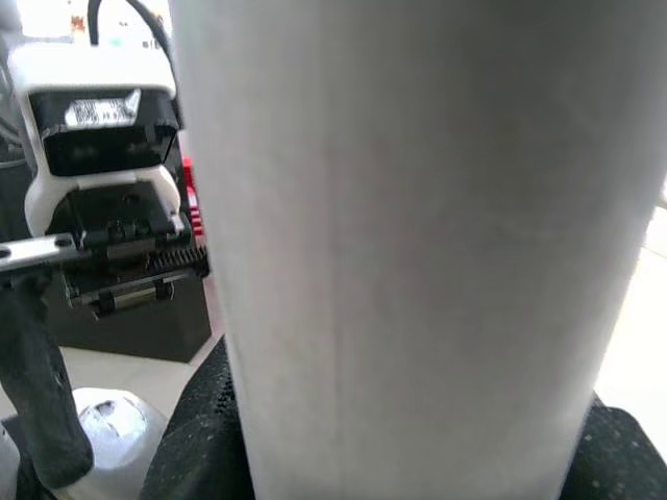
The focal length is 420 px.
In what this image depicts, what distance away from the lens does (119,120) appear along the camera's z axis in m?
0.133

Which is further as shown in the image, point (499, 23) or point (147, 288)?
point (147, 288)

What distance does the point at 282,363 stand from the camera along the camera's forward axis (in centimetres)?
6.0

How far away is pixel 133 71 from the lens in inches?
5.25

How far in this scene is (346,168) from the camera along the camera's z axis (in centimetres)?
4.8

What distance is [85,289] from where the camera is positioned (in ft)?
0.537

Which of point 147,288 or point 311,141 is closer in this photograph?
point 311,141

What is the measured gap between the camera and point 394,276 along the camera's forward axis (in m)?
0.051

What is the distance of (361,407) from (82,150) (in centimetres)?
12.8

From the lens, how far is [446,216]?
0.158 feet

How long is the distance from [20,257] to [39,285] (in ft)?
0.046

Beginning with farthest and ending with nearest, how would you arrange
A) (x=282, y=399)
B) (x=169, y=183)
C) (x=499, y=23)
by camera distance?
1. (x=169, y=183)
2. (x=282, y=399)
3. (x=499, y=23)

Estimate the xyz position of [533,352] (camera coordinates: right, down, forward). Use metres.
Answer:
(0.027, 0.014, 0.056)

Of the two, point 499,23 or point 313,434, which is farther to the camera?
point 313,434

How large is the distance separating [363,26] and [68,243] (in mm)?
161

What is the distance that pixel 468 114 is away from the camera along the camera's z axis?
0.044m

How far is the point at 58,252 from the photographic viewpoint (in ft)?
0.518

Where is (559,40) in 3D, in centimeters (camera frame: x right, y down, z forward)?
(2.3, -2.1, 4.2)

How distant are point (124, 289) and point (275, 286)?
5.48 inches

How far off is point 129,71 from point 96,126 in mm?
21

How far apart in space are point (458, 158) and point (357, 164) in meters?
0.011

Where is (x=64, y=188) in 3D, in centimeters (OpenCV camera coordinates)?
(-9.7, -2.2, 15.3)

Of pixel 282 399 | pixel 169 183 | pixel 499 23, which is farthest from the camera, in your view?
pixel 169 183
